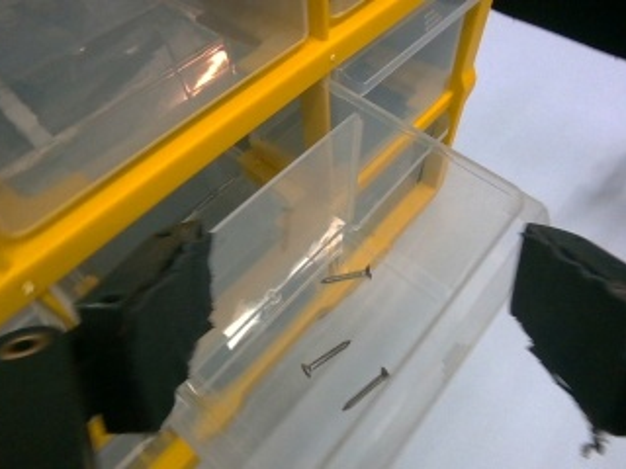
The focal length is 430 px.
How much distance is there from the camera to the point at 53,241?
0.114m

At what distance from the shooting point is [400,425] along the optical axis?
0.103 metres

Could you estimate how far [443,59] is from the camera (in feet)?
0.795

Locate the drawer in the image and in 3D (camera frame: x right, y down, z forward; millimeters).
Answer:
[417, 284], at (83, 39, 333)

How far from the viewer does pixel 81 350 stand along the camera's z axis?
6.8cm

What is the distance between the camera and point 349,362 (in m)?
0.303

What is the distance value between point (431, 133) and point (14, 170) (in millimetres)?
241

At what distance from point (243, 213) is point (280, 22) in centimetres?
6.3

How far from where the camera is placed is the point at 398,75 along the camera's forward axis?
8.43 inches

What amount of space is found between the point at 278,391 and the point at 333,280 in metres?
0.086

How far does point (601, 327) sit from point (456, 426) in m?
0.239

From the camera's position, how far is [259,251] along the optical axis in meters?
0.173

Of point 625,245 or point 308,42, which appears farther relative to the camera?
point 625,245

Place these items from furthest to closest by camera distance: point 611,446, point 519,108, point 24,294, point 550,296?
point 519,108
point 611,446
point 24,294
point 550,296

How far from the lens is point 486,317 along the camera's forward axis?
11.9 cm

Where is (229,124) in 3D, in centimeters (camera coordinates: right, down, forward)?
(-2.7, -3.6, 13.7)

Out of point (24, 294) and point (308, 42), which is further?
point (308, 42)

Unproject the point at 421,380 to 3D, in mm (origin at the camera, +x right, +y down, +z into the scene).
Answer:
(28, 37, 108)
